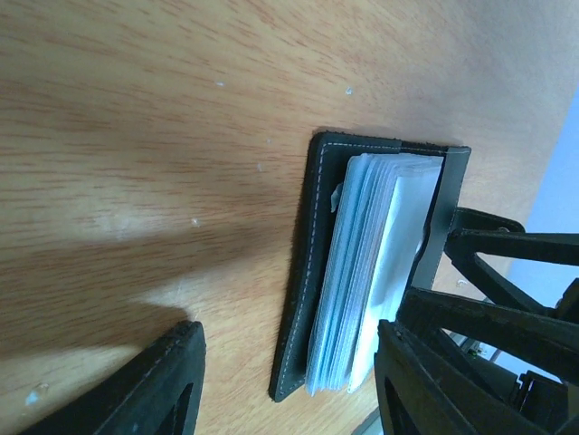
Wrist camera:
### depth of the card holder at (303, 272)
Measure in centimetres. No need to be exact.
about 12 centimetres

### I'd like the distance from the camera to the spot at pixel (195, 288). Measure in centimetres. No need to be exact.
about 9 centimetres

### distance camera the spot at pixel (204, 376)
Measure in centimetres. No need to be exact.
about 11 centimetres

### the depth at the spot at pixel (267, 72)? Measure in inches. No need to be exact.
about 4 inches

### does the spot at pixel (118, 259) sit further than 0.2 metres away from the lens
no

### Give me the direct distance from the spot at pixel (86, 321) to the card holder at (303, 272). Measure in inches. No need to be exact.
about 3 inches

